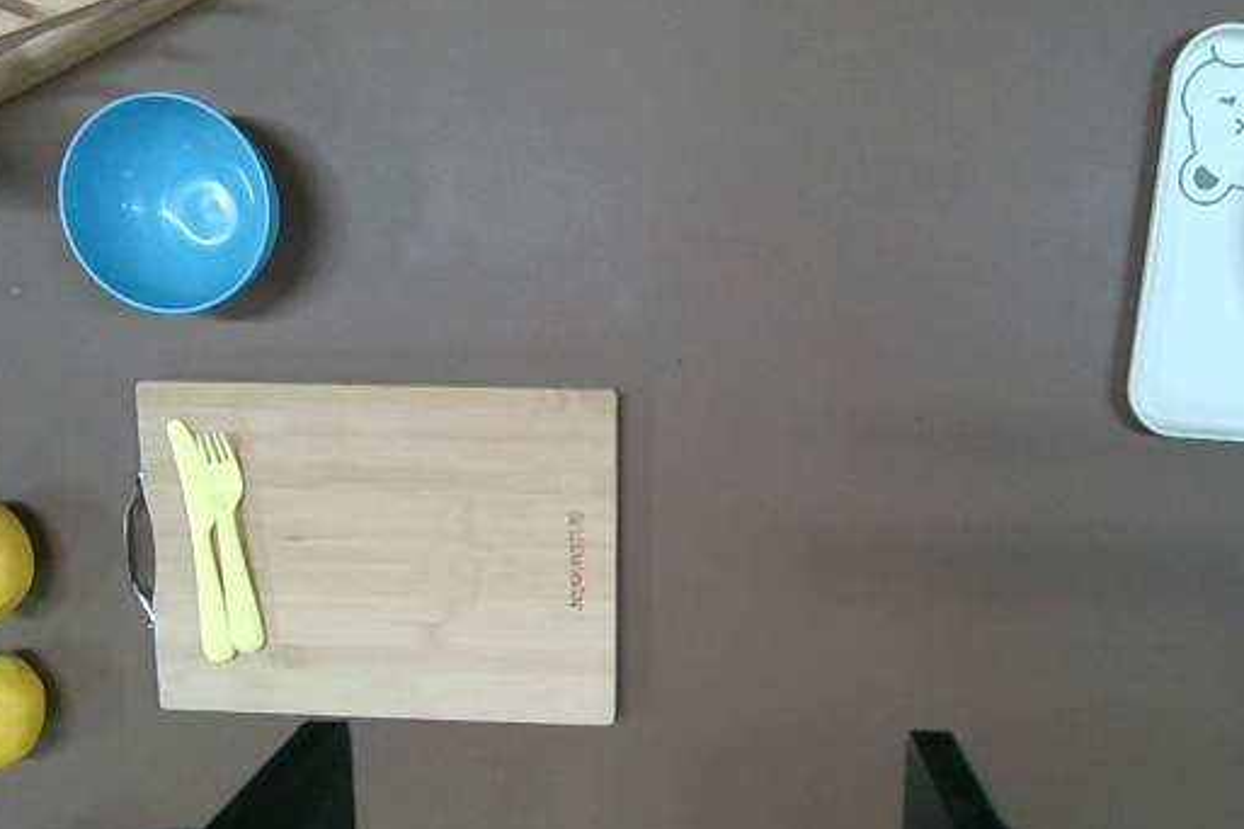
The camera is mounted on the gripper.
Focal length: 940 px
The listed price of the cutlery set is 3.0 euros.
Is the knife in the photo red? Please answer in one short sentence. No, the knife is yellow.
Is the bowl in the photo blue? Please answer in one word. Yes
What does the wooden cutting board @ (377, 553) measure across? 326 millimeters
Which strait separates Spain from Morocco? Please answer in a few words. The Strait of Gibraltar
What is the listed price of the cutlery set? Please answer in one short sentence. The listed price of the cutlery set is 3.0 euros.
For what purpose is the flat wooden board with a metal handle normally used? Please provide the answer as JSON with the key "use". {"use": "cutting food"}
